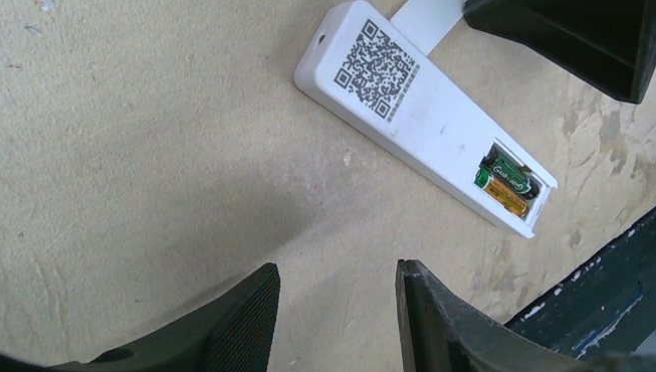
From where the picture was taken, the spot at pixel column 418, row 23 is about 18.3 centimetres away.
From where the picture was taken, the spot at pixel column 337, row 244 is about 18.7 centimetres away.
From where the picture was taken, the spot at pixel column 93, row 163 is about 13.9 centimetres away.
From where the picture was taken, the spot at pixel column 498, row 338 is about 8.0 centimetres away.
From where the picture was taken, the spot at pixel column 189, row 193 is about 15.4 centimetres away.
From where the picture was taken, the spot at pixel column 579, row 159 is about 25.9 centimetres away.
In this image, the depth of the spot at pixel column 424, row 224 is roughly 20.8 centimetres.
